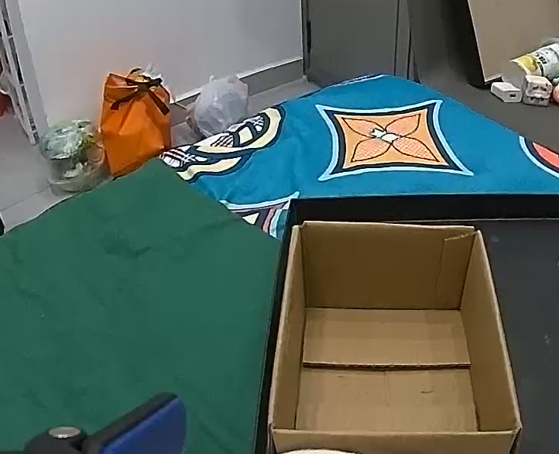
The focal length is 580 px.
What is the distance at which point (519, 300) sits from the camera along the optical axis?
530 mm

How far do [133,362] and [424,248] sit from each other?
0.291 metres

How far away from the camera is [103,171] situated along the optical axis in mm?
1604

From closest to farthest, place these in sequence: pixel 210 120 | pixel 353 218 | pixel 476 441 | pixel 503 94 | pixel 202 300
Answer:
pixel 476 441
pixel 202 300
pixel 353 218
pixel 503 94
pixel 210 120

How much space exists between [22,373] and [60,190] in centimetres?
115.1

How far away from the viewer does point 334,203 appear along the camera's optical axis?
643mm

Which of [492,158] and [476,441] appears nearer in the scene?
[476,441]

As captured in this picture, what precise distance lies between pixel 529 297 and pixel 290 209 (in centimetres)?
27.1

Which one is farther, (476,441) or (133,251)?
(133,251)

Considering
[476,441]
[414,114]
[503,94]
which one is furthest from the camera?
[503,94]

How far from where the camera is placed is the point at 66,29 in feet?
4.941

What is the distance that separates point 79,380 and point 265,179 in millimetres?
349

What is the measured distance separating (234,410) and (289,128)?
1.526 feet

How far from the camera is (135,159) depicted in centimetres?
156.4

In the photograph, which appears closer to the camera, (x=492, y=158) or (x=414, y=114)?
(x=492, y=158)

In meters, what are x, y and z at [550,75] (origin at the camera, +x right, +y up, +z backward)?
(0.492, 0.289, -0.962)

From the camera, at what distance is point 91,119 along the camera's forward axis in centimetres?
165.0

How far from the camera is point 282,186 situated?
2.378 feet

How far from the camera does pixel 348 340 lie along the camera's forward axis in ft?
1.654

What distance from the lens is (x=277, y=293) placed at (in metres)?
0.537

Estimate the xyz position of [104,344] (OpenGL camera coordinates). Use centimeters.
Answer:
(-17.7, -11.3, -55.3)

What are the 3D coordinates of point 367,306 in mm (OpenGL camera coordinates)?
(81, -73, -527)

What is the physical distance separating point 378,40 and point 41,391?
148.4 centimetres
